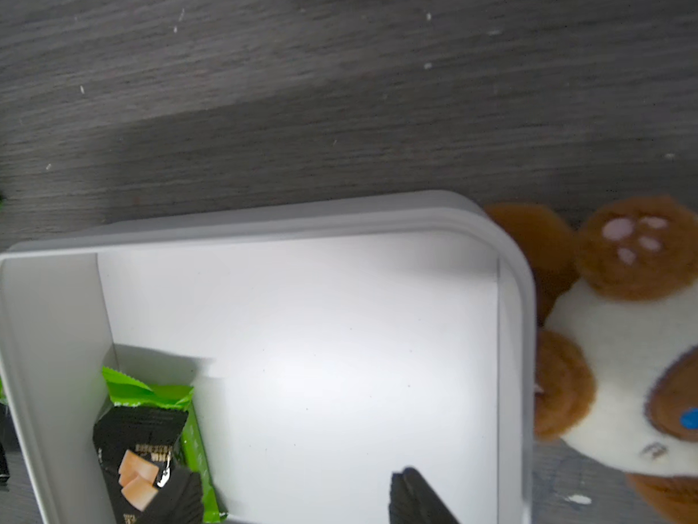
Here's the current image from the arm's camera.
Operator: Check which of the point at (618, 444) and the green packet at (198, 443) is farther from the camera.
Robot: green packet at (198, 443)
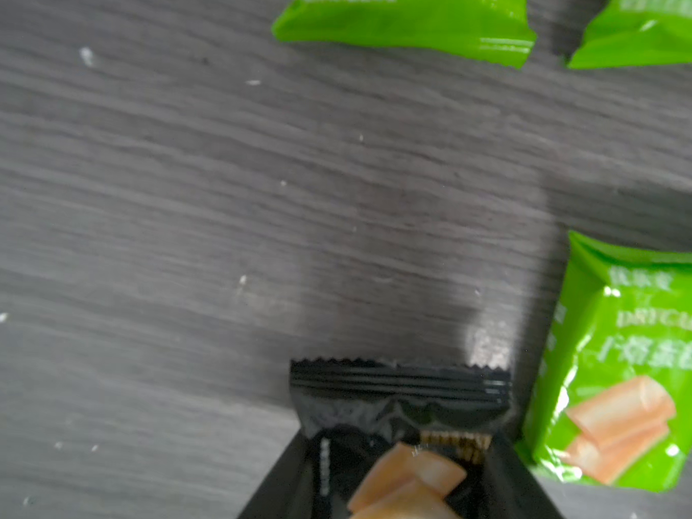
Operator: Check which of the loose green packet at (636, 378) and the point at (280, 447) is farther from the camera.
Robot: point at (280, 447)
